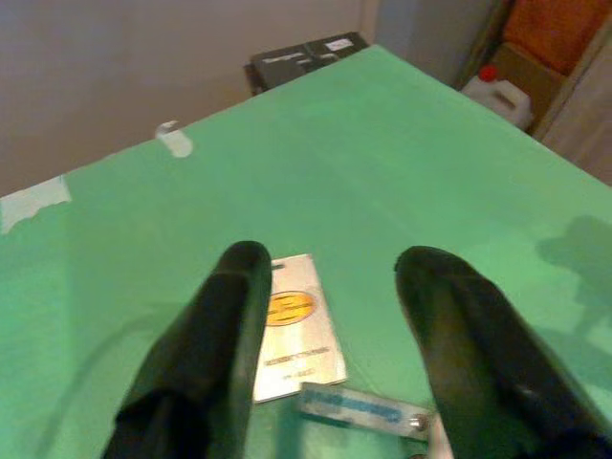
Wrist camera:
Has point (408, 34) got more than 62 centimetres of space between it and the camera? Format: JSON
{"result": true}
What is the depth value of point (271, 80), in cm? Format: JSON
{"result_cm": 40.4}
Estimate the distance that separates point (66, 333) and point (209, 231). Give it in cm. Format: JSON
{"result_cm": 10.4}
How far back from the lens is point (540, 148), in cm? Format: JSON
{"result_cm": 30.7}
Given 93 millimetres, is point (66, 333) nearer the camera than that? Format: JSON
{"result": false}
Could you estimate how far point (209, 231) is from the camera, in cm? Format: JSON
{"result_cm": 27.0}
